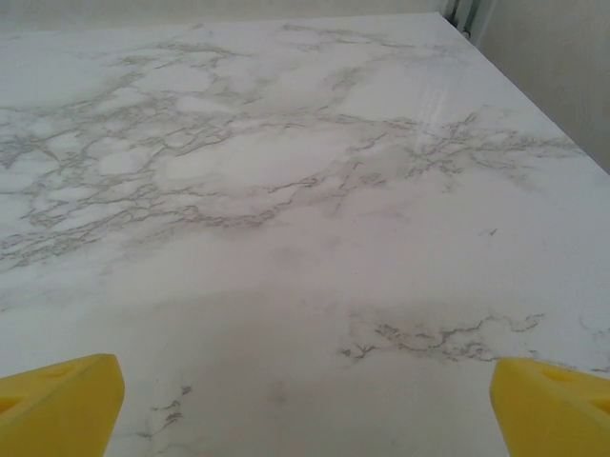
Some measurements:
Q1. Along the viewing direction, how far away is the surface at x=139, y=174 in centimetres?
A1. 24.4

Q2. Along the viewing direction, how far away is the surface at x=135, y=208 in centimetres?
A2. 22.4

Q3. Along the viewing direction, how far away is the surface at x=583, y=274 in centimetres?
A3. 19.3

